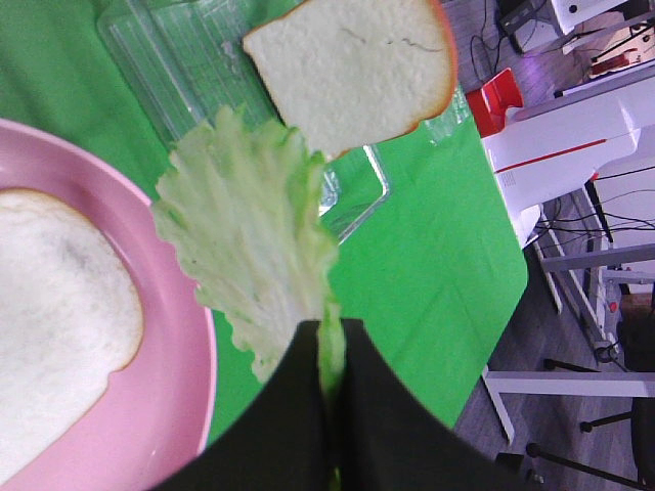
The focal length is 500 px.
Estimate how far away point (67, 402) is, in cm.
20.7
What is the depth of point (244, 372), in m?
0.31
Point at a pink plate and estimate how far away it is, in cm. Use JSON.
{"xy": [146, 427], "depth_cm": 24.5}
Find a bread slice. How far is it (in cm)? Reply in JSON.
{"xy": [353, 71], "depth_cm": 33.0}
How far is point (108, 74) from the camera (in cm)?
28.2
